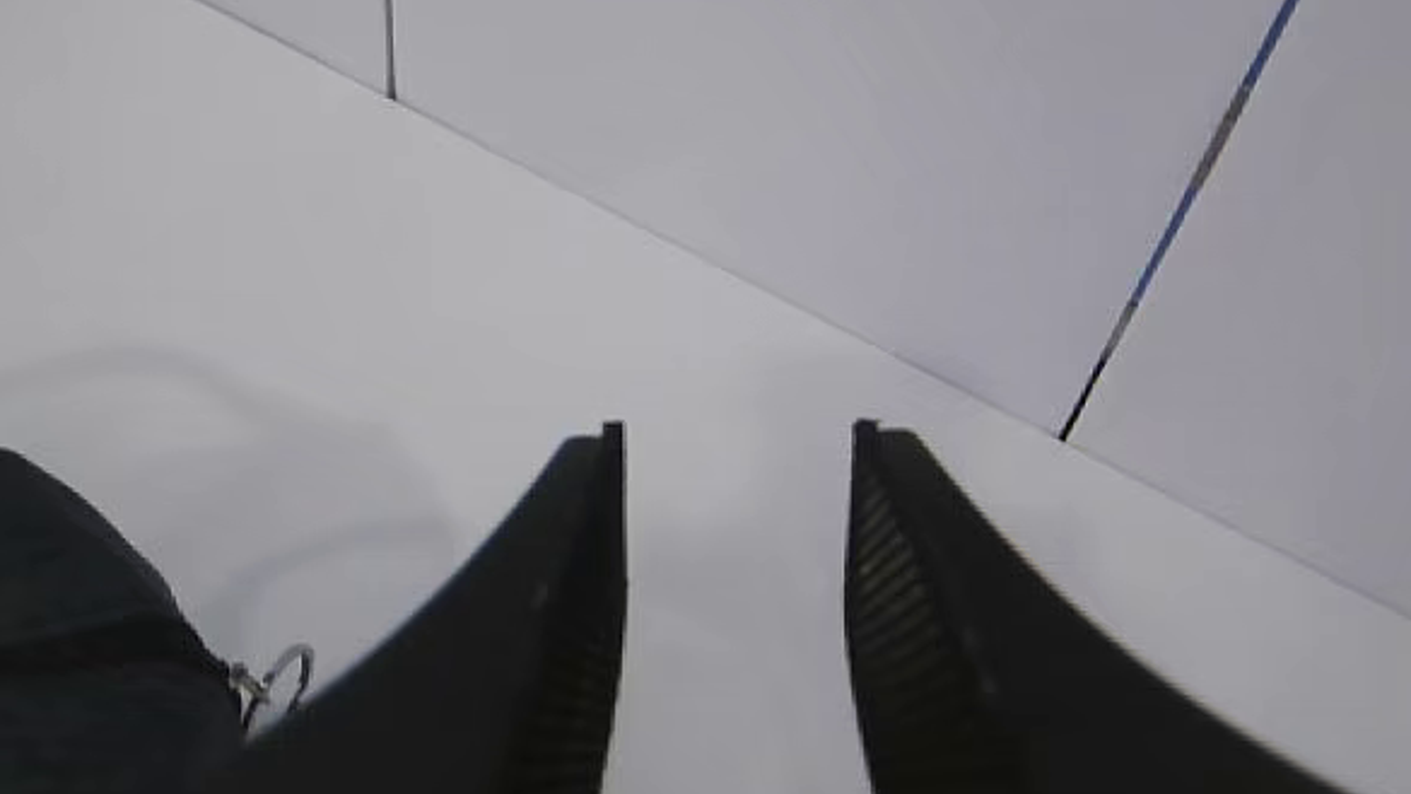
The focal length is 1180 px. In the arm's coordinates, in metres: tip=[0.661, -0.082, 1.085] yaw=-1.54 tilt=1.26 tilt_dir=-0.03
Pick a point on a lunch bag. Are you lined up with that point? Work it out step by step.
Lunch bag: at (66, 672)
Going straight down, the gripper lands: below the image
Error right in the image ≈ -0.101 m
Error up in the image ≈ 0.044 m
Image right, in the arm's axes = (cos(yaw), sin(yaw)) = (cos(-1.54), sin(-1.54)) = (0.031, -1.000)
Image up, in the arm's axes = (-sin(yaw), cos(yaw)) = (1.000, 0.031)
Move = error right · image right + error up · image up = -0.101 · (0.031, -1.000) + 0.044 · (1.000, 0.031) = (0.041, 0.102) m
Goal = tip + move = (0.661, -0.082) + (0.041, 0.102) = (0.702, 0.020) m
Distance to move = √(0.041² + 0.102²) = 0.110 m
Lined up (within 0.02 m)? 0.110 ≥ 0.02, so no
